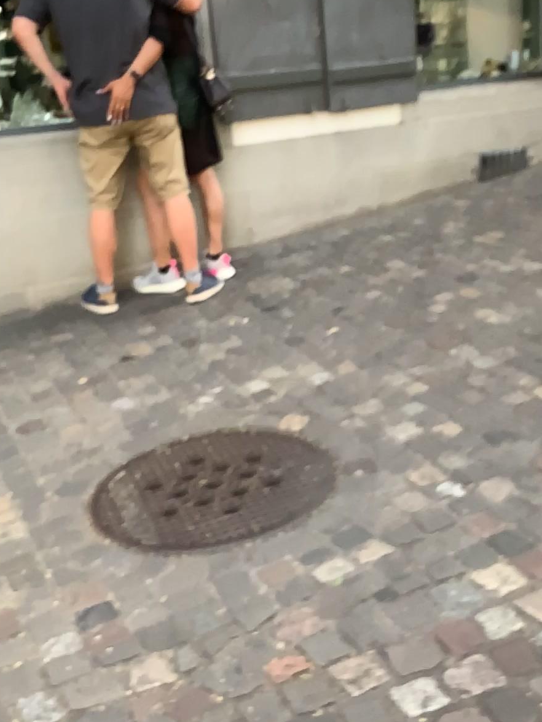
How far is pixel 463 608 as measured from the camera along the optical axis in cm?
217

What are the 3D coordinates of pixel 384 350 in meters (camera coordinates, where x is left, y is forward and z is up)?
(-0.42, 3.63, 0.04)

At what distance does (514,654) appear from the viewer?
6.62ft

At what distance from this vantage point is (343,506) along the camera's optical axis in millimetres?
2631

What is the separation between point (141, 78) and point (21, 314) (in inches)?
47.3

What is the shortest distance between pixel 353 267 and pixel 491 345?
1.20 metres

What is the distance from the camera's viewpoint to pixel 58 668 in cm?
214

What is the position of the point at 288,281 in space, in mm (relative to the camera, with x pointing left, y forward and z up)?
(-81, 4538, 365)

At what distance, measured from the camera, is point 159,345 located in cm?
399

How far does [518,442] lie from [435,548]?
0.59 metres

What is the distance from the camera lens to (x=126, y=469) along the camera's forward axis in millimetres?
2983

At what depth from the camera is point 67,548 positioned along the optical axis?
8.52ft

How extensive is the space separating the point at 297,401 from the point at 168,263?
1543mm

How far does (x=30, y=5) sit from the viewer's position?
415cm

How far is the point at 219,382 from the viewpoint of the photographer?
11.7 feet

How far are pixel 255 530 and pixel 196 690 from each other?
2.00 ft

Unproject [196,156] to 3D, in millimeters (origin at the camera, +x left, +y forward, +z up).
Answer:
(346, 4603, 947)
